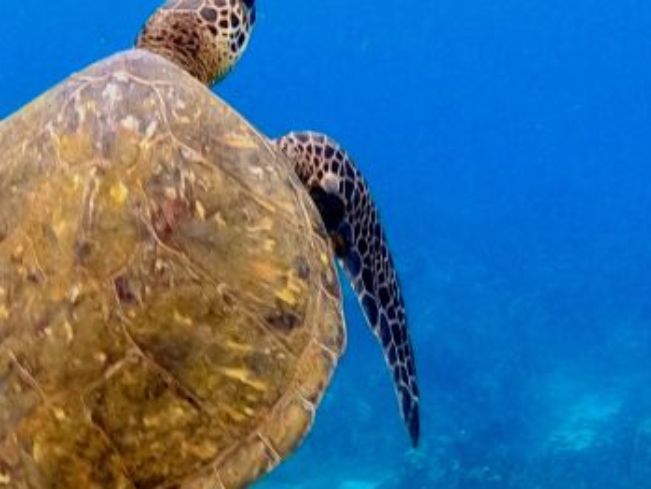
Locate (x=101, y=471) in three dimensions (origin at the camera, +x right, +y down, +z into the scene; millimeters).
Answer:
(-686, 696, 3220)

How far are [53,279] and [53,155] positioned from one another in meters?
0.48

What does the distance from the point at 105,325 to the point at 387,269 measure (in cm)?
214

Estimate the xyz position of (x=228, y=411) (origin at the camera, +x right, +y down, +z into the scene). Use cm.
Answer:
(-32, 54, 347)

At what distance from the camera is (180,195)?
11.8 ft

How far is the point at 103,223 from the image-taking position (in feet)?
11.1

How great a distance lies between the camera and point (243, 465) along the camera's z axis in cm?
344

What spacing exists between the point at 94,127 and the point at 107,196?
0.97 feet

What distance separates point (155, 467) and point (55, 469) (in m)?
0.32

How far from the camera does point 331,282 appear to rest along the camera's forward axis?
409cm

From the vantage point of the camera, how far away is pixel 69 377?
126 inches

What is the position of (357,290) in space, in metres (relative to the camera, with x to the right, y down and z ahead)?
(0.13, 0.22, 5.17)

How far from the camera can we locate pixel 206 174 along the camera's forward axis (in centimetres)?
373

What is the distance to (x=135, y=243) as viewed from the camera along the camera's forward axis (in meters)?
3.41

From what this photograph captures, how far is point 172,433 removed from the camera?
3332 millimetres

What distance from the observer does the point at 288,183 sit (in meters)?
4.17

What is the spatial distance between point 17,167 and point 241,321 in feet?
3.08

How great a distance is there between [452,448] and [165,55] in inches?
632
